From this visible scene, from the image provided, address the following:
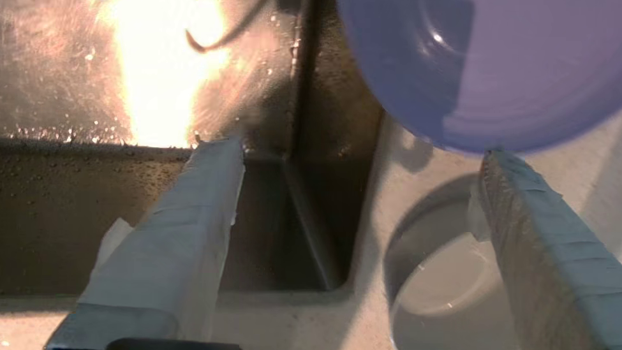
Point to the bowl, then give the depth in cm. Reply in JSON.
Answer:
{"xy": [455, 303], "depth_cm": 30.5}

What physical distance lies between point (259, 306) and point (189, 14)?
0.932 feet

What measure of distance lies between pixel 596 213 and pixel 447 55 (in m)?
0.194

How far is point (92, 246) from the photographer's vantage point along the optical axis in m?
0.307

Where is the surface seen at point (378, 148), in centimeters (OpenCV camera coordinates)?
(4.0, -1.6, 24.6)

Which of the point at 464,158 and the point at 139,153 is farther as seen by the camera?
the point at 139,153

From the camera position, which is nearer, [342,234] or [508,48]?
[508,48]

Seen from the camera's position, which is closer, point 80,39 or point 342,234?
point 342,234

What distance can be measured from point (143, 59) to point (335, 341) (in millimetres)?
316

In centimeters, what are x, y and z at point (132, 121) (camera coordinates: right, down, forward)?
(-18.3, -5.5, 42.6)

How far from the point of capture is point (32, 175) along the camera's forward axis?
1.246 ft

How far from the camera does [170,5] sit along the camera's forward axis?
1.289 feet

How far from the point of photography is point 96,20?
0.388 m

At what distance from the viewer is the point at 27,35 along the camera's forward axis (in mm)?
381

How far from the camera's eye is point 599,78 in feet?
0.741

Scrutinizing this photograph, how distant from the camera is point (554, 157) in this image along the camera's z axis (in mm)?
277

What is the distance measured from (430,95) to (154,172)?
11.88 inches

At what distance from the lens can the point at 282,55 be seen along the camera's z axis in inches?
16.79
